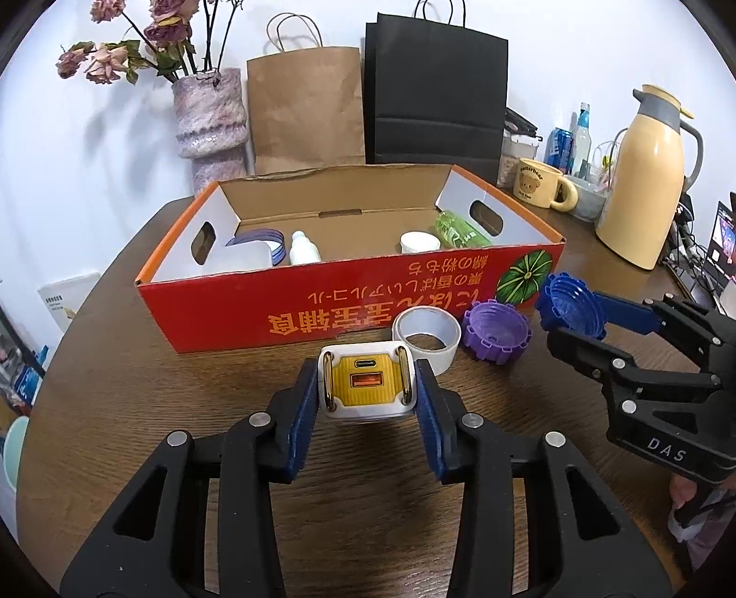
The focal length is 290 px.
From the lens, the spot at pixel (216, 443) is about 6.7 centimeters away.
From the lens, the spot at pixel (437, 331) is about 20.2 centimeters away.
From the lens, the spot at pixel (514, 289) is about 21.2 centimeters away.
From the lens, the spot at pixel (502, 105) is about 39.4 centimeters away.
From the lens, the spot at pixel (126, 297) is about 23.7 centimeters away.
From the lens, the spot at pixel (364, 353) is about 11.2 centimeters away.
